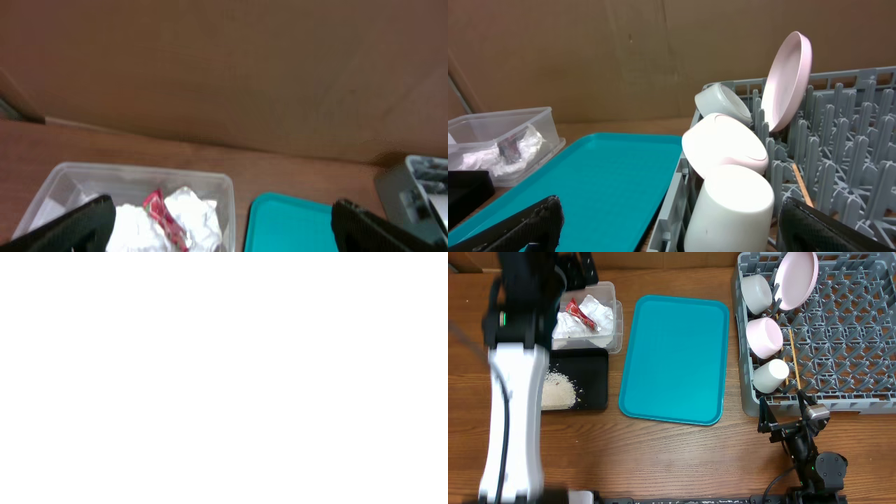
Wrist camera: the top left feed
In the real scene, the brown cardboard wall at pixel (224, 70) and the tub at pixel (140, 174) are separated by 246 millimetres, point to point.
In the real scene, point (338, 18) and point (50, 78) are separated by 564 millimetres, point to point.
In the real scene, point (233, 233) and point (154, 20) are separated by 360 millimetres, point to point.
